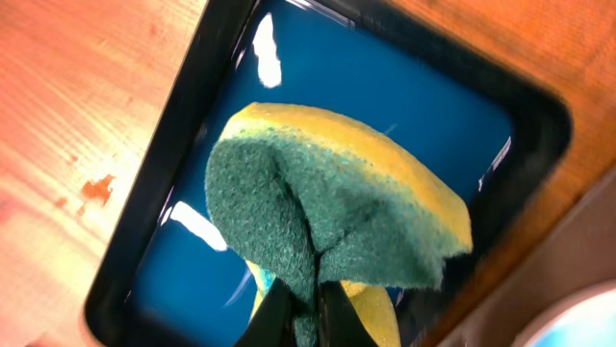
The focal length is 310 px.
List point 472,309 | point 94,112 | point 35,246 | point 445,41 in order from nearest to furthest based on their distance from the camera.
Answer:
1. point 445,41
2. point 472,309
3. point 94,112
4. point 35,246

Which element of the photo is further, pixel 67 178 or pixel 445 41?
pixel 67 178

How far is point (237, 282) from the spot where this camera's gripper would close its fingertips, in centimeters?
14.9

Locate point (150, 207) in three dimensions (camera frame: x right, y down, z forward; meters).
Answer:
(-0.111, 0.023, 0.218)

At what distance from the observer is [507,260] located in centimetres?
19.3

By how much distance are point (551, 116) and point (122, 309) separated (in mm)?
299

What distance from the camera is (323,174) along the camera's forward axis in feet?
0.26

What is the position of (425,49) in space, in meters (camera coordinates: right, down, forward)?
(0.062, -0.066, 0.165)

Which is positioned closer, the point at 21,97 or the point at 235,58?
the point at 235,58

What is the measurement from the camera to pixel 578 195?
18.0 cm

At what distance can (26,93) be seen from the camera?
0.23 meters

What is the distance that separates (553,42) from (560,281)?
0.14m

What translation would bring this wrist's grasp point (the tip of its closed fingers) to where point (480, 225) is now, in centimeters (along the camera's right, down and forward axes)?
(9.4, -0.6, 7.3)

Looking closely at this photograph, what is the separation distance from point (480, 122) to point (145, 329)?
0.27 metres

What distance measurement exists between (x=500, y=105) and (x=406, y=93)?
0.167 ft

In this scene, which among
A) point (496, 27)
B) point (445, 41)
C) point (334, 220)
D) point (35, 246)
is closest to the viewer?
point (334, 220)

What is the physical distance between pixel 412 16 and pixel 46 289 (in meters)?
0.34

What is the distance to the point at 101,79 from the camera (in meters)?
0.22

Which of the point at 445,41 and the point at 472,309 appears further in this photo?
the point at 472,309

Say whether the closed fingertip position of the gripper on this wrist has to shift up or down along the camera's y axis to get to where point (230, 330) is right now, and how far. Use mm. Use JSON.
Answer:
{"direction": "down", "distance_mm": 84}

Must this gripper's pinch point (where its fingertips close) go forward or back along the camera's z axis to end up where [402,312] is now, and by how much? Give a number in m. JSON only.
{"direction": "forward", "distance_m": 0.102}

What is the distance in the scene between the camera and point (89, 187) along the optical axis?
0.780 ft

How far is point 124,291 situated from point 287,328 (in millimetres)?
222

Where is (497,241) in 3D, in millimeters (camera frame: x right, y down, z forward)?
(96, 34, 158)

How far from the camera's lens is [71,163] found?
0.776ft

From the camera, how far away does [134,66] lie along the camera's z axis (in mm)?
214

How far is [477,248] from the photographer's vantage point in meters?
0.16
